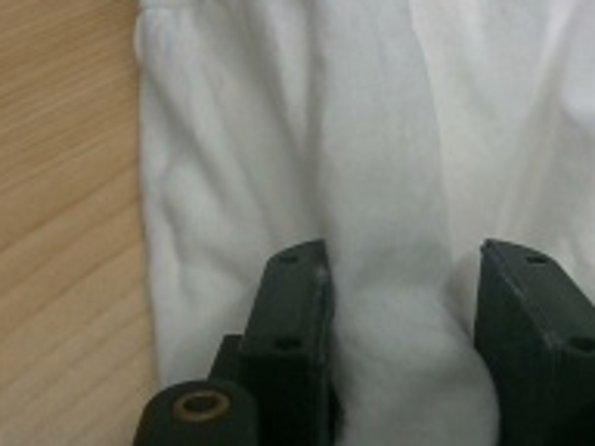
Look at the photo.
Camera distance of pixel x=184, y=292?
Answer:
I'd say 4.1 inches.
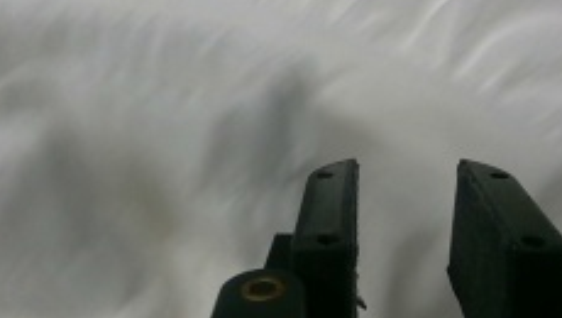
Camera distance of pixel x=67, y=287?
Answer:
I'd say 7.2 inches.
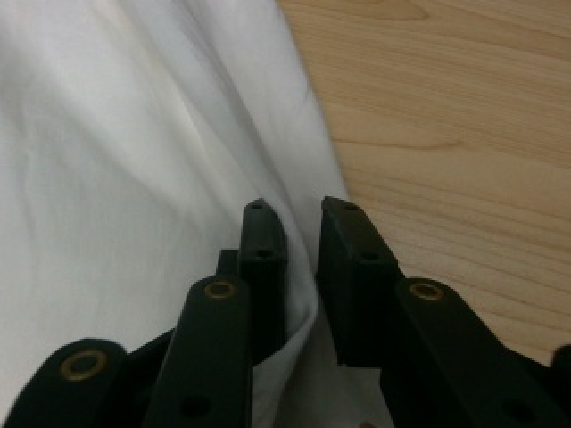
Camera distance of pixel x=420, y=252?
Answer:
I'd say 4.7 inches.
